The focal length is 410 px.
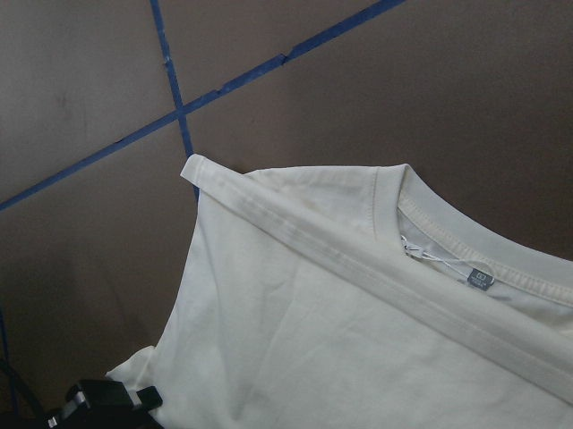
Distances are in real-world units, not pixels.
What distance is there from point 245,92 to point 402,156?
15.8 centimetres

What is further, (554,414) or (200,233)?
(200,233)

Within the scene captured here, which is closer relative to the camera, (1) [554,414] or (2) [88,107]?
(1) [554,414]

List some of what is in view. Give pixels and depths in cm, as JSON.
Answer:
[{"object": "small neck label", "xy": [478, 278], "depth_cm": 29.5}]

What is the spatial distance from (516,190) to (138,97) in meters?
0.375

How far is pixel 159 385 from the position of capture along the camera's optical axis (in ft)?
1.407

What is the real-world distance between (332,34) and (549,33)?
156 mm

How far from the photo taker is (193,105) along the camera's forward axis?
16.25 inches

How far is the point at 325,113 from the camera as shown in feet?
1.142

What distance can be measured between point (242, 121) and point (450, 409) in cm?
29.5

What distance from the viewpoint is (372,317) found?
331 millimetres

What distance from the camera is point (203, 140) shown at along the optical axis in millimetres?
408

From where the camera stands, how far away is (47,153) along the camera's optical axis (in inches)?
20.91

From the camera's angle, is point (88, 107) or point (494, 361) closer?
point (494, 361)

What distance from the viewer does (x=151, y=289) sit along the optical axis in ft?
1.460

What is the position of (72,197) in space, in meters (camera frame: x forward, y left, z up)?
(0.505, 0.262, 0.020)

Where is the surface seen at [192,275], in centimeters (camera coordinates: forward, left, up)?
(41.4, 9.5, -6.3)

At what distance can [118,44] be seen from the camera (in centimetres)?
46.5
